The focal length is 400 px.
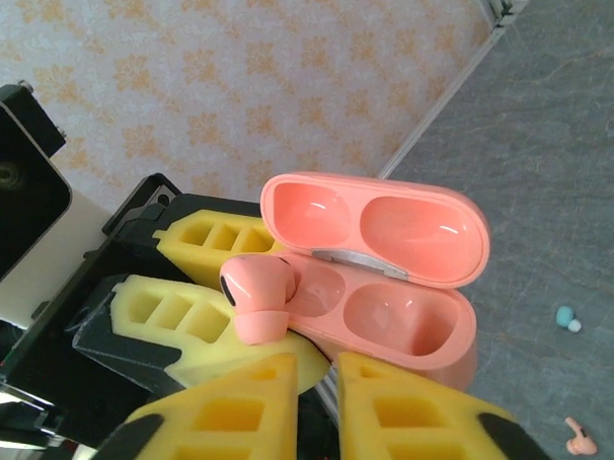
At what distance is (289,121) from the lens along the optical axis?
679 mm

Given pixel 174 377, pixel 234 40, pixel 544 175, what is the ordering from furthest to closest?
pixel 234 40
pixel 544 175
pixel 174 377

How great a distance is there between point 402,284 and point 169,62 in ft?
1.896

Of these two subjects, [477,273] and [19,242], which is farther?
[19,242]

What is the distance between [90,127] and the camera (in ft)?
1.819

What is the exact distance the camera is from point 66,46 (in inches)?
19.92

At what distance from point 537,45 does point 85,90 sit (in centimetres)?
68.6

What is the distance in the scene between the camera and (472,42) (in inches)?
30.54

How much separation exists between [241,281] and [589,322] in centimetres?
43.3

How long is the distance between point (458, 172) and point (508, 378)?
1.012 feet

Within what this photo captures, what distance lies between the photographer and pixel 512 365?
0.423m

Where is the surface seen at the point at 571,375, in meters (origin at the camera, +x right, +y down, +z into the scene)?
(0.261, 0.143, 0.382)

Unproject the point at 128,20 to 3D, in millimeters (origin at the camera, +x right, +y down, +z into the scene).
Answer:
(-238, -278, 522)

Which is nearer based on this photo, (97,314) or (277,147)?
(97,314)

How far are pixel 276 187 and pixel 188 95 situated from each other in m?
0.551

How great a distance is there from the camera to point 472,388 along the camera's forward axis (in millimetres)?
439

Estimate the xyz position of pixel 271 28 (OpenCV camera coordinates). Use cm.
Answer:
(-5.5, -31.1, 60.4)

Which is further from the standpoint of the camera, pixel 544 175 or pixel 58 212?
pixel 544 175

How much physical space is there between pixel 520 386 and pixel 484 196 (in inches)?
10.07

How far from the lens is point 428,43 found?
0.735 m

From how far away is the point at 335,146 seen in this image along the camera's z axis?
0.739m

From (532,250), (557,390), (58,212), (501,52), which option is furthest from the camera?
(501,52)

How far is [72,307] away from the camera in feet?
0.417
